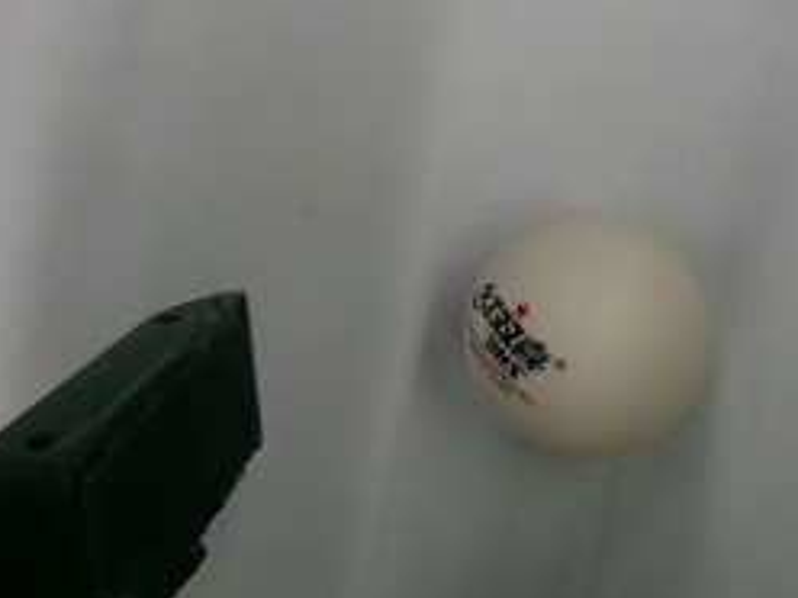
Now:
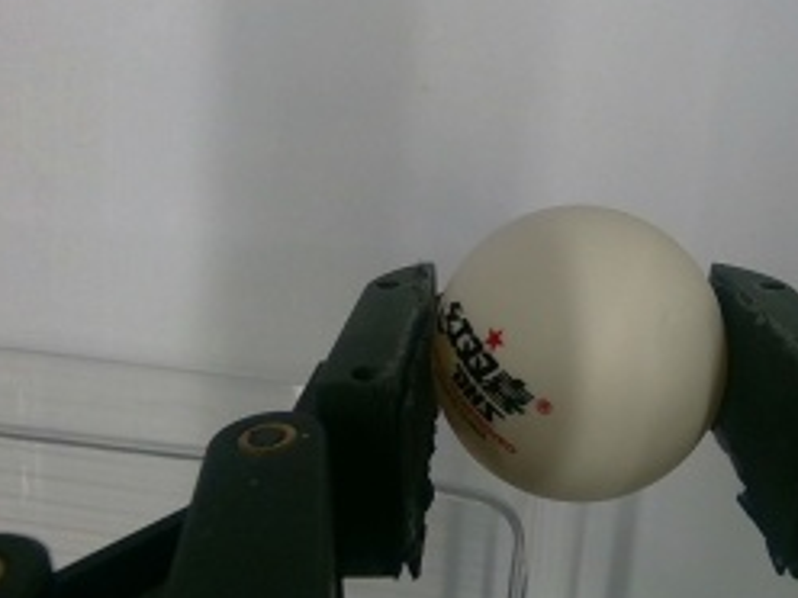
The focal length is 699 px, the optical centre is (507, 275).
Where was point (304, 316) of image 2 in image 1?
hidden
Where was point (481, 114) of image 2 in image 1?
[404, 268]
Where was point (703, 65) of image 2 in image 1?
[775, 227]
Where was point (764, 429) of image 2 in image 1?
on the gripper
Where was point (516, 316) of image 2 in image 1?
moved
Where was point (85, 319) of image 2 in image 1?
out of view
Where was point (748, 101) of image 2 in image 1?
out of view
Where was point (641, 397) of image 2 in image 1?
moved
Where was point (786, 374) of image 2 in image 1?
on the gripper
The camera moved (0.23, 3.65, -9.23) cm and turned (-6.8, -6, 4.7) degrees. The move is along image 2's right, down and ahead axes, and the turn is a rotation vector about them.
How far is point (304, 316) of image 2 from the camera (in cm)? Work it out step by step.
Match in image 1: hidden, so can't triangulate
Depth by eye: about 24.7 cm
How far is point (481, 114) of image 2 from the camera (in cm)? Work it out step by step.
Match in image 1: (404, 268)
Lens distortion: small
With the camera's turn undone = (404, 268) rotated by (6.8, 6, -4.7) degrees = (474, 191)
Parallax in y = 191 - 114 = 77 px
Pixels from centre = 191 - 275 = -84 px
Depth = (focal length * move down - pixels from centre * move ahead) / parallax = (699 * 3.65 - (-84) * (-9.23)) / 77 = (2551.35 - 775.32) / 77 = 1776.03 / 77 = 23.1 cm
